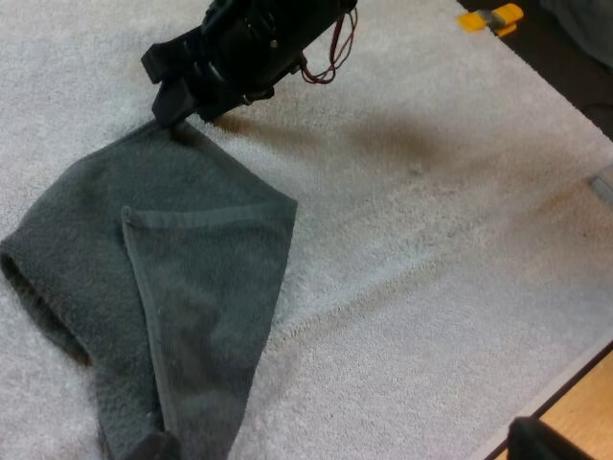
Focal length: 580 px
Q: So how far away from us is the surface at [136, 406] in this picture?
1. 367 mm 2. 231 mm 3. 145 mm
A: 1
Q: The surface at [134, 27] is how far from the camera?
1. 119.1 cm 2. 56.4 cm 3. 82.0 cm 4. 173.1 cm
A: 2
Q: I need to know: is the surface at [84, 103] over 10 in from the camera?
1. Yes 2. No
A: 1
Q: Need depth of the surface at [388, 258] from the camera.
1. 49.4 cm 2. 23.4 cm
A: 1
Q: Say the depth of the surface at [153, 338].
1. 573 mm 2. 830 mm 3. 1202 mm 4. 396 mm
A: 4
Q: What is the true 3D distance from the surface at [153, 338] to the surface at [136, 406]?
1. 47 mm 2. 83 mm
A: 1
